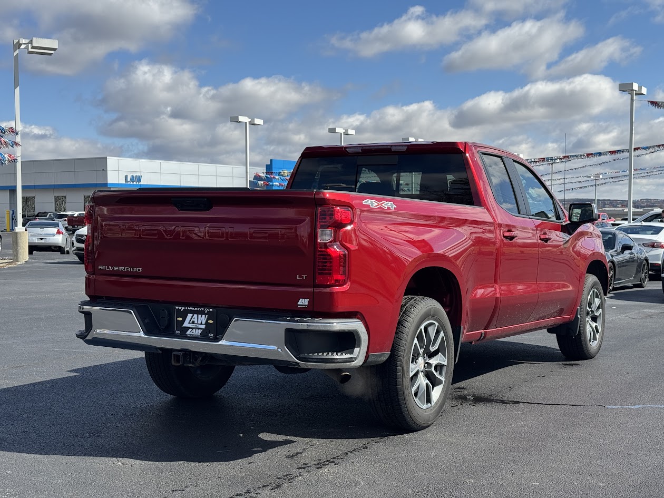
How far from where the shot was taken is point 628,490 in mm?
4145

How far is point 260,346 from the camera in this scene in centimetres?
459

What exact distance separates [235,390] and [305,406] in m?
0.83

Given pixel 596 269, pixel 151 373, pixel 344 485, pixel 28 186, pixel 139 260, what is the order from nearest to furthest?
pixel 344 485, pixel 139 260, pixel 151 373, pixel 596 269, pixel 28 186

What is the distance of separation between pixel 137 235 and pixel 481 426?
267cm

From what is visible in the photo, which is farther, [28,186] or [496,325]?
[28,186]

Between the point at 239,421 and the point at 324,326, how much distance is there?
4.91ft

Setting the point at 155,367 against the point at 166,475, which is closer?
the point at 166,475

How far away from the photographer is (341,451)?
4.86 m

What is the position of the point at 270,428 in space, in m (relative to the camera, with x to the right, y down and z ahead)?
(-0.42, 1.22, 5.40)

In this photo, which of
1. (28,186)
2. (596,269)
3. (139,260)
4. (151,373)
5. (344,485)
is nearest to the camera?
(344,485)

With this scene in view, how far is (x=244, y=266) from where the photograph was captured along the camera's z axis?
15.5 ft

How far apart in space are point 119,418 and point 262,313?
67.3 inches

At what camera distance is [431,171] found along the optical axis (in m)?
6.41

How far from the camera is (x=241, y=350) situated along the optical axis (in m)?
4.66

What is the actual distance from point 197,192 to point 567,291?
4095mm

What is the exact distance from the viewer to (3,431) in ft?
17.3

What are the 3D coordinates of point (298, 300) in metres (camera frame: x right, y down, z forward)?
(-0.20, 0.30, 4.56)

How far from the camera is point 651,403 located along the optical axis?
20.0 ft

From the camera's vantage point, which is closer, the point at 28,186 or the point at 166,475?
the point at 166,475

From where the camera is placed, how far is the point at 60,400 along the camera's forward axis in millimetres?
6176

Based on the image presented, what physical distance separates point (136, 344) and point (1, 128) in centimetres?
2066

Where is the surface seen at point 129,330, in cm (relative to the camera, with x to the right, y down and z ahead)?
(-130, 52, 508)
